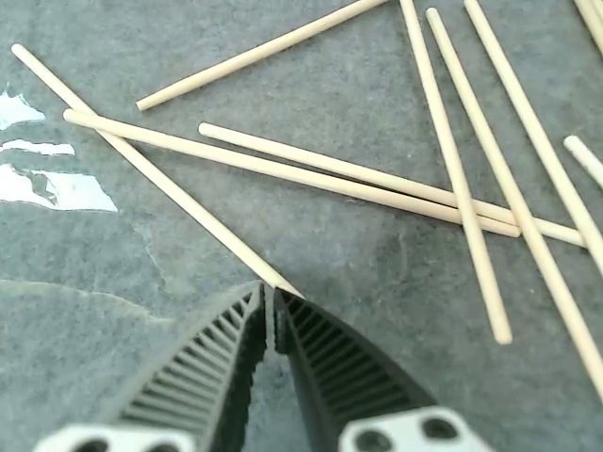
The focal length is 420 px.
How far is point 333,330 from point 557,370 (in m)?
0.100

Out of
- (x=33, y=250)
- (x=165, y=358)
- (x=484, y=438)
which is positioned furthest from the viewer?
(x=33, y=250)

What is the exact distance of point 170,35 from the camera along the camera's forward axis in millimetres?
208

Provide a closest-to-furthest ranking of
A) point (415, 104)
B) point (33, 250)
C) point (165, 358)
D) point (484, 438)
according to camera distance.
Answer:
1. point (165, 358)
2. point (484, 438)
3. point (33, 250)
4. point (415, 104)

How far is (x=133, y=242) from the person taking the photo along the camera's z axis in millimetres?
169

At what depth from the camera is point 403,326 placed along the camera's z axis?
158 mm

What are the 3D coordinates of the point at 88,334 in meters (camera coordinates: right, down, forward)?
(-0.077, 0.040, 0.156)

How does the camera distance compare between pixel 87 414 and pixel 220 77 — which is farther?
pixel 220 77

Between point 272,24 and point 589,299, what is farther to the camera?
point 272,24

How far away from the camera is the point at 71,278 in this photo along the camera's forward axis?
163mm

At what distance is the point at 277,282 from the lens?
0.160 meters

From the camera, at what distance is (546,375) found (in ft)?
0.501

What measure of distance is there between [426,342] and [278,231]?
7.0 cm

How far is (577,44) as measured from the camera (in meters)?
0.208

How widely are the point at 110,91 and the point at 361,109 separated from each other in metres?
0.115

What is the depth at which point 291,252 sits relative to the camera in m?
0.168

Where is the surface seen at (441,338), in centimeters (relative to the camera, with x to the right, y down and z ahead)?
(5.2, 4.1, 15.7)

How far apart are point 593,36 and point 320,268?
0.182 m

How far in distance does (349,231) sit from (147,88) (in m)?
0.114

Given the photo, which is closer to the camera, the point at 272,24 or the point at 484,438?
the point at 484,438

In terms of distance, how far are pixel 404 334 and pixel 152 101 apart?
0.147 m

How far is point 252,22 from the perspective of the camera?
0.212 m

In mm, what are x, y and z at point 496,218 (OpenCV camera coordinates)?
(78, -3, 171)
